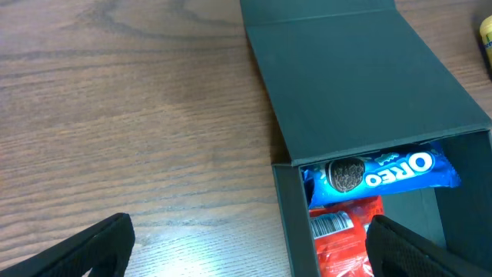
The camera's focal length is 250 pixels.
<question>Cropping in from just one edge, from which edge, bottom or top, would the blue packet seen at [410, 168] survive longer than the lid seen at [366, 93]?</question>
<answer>Top.</answer>
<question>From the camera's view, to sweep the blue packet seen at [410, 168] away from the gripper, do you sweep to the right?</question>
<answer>Yes.</answer>
